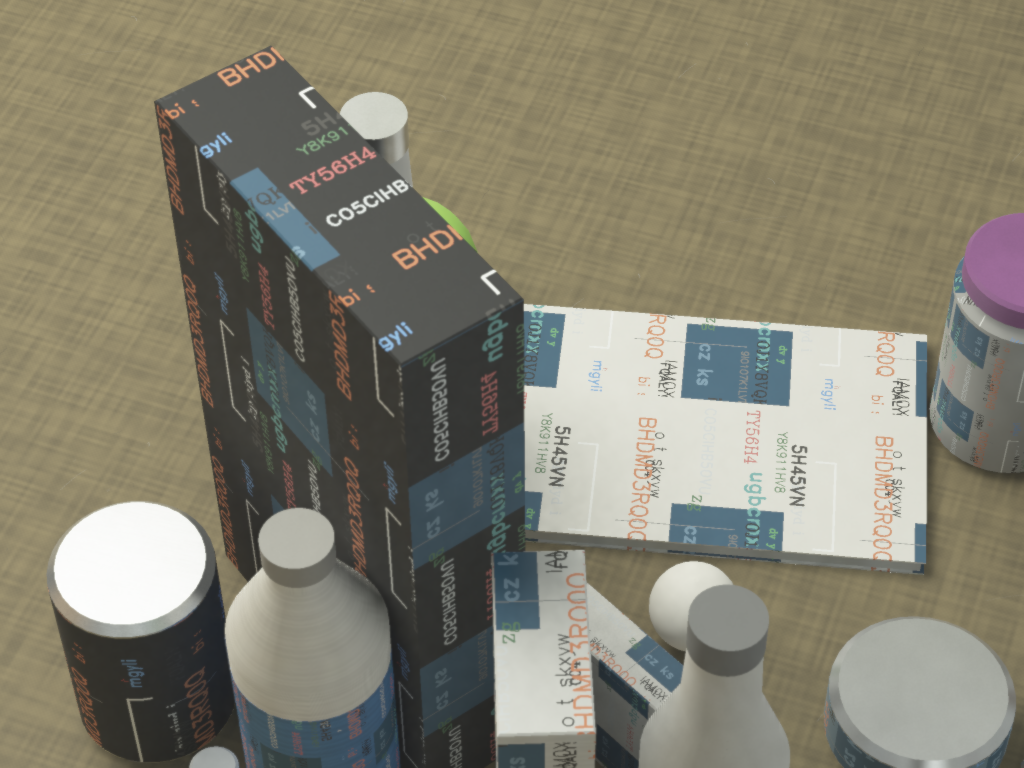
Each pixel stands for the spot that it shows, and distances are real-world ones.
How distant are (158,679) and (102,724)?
5.3cm

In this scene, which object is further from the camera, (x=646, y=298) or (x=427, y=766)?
(x=646, y=298)

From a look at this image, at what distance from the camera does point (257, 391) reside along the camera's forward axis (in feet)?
3.50

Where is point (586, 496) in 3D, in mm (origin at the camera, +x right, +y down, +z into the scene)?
(37, 56, 1245)

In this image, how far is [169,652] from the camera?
109.3 centimetres

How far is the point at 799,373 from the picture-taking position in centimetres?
129.6

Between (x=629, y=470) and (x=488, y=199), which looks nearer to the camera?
(x=629, y=470)

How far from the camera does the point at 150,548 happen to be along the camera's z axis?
1.10 metres

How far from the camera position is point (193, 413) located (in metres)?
1.29

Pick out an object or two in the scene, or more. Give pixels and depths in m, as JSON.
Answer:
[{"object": "can", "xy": [143, 630], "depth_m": 1.076}]

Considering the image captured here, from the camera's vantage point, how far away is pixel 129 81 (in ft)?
4.78

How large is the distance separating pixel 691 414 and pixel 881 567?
127 mm

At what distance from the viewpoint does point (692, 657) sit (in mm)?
935

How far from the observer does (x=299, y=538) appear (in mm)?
992

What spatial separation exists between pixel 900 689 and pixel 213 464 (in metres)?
0.34

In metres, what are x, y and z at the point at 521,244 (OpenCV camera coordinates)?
(0.005, -0.076, 1.370)

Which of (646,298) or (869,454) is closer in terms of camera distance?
(869,454)

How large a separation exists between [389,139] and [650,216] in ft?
1.03
